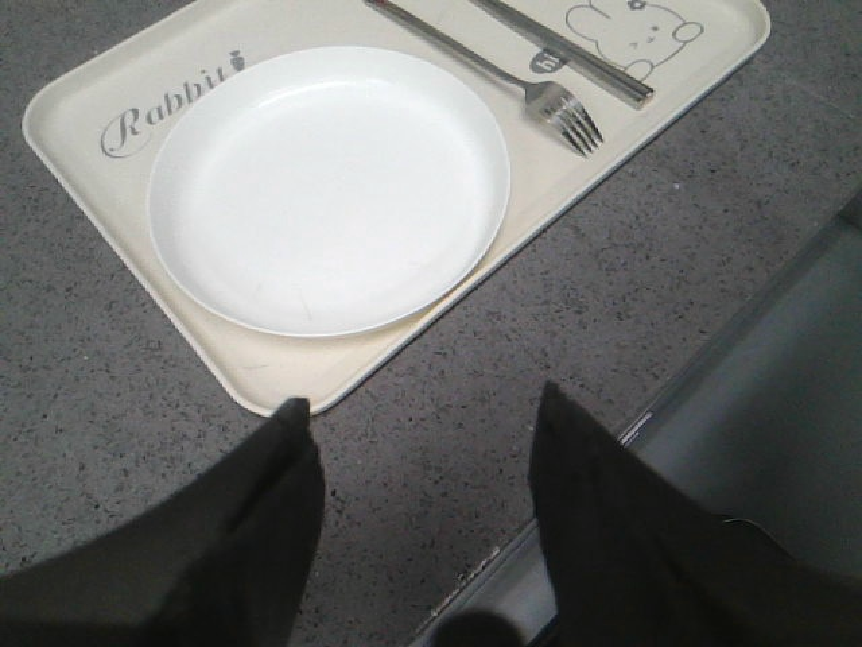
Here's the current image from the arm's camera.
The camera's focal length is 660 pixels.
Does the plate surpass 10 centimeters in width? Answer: Yes
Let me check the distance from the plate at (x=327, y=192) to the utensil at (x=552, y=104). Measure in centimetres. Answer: 13 centimeters
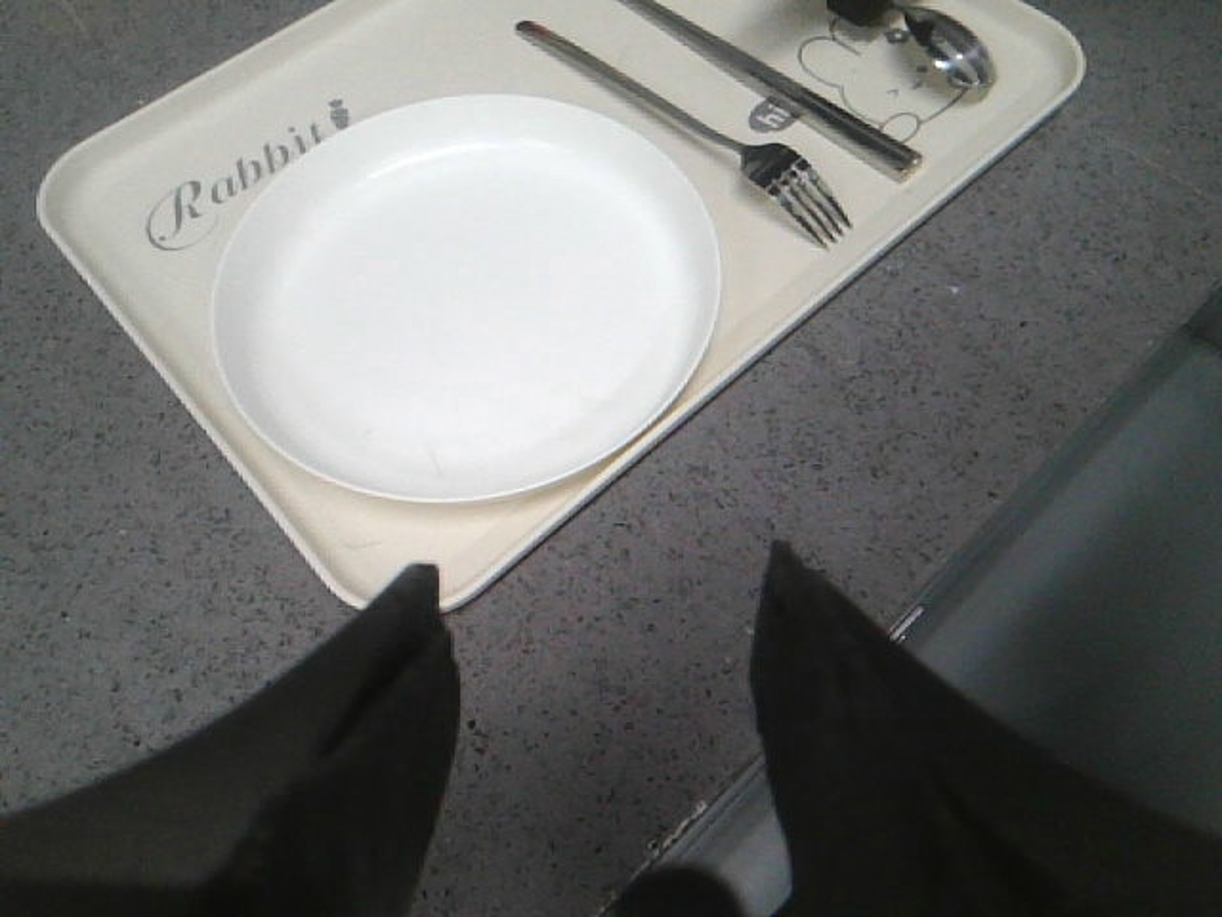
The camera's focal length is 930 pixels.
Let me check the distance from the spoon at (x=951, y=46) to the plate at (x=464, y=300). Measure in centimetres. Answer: 23 centimeters
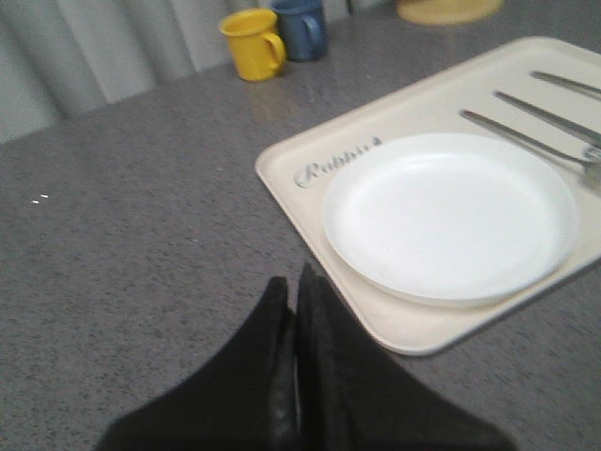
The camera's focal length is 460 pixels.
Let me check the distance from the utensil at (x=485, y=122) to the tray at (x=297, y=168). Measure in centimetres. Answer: 19 centimeters
